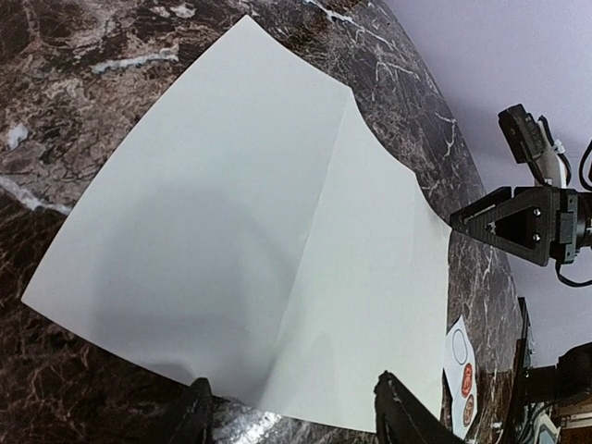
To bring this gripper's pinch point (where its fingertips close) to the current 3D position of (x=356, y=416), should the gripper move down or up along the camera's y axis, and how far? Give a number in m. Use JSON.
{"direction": "down", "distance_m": 0.044}

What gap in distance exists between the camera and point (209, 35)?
143 millimetres

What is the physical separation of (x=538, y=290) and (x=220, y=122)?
2.315 ft

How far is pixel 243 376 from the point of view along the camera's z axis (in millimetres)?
107

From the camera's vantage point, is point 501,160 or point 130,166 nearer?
point 130,166

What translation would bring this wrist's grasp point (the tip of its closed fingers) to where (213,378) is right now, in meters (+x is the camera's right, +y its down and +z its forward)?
(-0.029, 0.000, 0.007)

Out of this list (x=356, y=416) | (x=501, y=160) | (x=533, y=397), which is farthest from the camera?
(x=501, y=160)

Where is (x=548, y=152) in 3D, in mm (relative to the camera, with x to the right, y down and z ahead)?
(236, -64, 215)

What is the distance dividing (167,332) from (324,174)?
11.4 centimetres

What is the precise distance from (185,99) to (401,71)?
30.6cm

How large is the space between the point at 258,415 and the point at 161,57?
154mm

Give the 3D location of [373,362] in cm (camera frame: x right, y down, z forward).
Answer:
(4.6, 7.5, 15.7)

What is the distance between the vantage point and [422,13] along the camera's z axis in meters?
0.475

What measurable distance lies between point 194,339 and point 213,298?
1.7cm

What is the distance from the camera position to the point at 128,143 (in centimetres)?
10.2

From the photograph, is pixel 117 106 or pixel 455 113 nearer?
pixel 117 106

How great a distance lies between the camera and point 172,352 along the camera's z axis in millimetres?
93

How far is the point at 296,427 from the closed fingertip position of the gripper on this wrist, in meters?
0.039

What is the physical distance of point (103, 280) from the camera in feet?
0.281

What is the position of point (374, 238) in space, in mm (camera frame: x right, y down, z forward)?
(52, 9, 187)

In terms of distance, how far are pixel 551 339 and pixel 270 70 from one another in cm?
78.7

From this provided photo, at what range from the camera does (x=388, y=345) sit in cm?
17.0

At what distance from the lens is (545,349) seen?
52.9 centimetres

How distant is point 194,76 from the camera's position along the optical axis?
130 millimetres

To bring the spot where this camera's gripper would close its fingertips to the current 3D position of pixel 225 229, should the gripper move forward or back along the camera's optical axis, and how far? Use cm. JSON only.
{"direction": "forward", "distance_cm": 2.8}

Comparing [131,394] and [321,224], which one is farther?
[321,224]

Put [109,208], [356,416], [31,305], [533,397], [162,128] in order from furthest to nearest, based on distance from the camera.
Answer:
[533,397] > [356,416] > [162,128] > [109,208] > [31,305]
